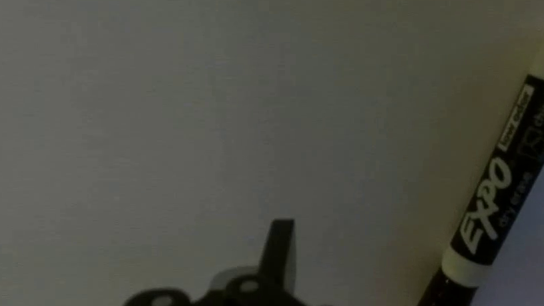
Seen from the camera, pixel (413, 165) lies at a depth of 173 millimeters.
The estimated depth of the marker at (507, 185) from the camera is 152 millimeters.
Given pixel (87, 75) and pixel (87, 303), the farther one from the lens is pixel (87, 303).
